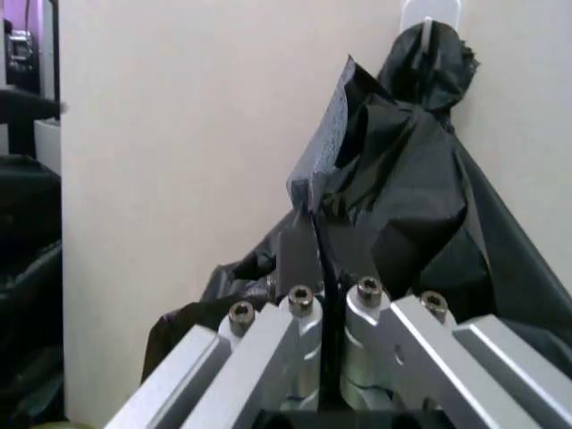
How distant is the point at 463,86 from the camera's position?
0.241 metres

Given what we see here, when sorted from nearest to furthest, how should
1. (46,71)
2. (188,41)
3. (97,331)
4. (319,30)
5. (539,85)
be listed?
(539,85) < (319,30) < (188,41) < (97,331) < (46,71)

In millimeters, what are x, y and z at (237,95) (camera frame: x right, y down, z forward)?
(-57, -119, 379)

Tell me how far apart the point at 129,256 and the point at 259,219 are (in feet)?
0.845

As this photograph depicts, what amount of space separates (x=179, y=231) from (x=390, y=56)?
0.329m

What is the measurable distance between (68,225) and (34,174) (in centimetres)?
12.0

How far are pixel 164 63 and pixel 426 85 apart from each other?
1.177 ft

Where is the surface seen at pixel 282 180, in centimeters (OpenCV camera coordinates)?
(0.2, -3.4, 35.7)

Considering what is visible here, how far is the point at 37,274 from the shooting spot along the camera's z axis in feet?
1.789

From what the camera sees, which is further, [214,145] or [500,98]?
[214,145]

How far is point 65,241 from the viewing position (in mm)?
562

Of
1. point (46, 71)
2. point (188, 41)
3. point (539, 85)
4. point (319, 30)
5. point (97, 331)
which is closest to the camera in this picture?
point (539, 85)

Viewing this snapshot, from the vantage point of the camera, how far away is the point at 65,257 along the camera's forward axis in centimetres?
56.5

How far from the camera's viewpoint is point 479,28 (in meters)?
0.266

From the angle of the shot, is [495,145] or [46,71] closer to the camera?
[495,145]

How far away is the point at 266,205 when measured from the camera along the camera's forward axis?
0.369 meters

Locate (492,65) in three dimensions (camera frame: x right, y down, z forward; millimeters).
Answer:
(193, -104, 263)

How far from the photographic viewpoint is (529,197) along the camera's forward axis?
0.840 ft

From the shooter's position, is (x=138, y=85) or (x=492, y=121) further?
(x=138, y=85)

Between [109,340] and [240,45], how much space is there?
1.462 feet

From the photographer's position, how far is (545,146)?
0.249 metres

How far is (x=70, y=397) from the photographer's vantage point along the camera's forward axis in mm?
589

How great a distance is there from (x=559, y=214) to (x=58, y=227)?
2.511 feet
